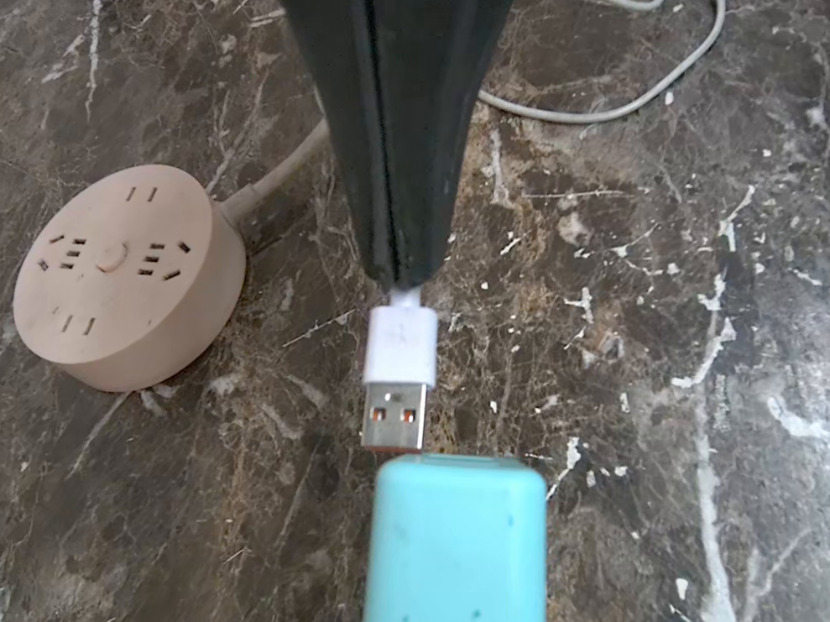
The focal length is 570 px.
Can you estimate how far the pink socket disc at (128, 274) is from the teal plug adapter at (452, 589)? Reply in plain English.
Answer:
The estimated distance from the pink socket disc to the teal plug adapter is 22.9 cm.
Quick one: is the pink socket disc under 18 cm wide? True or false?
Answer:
True
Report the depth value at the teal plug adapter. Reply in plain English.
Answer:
By my estimate, the teal plug adapter is 7.9 cm from the camera.
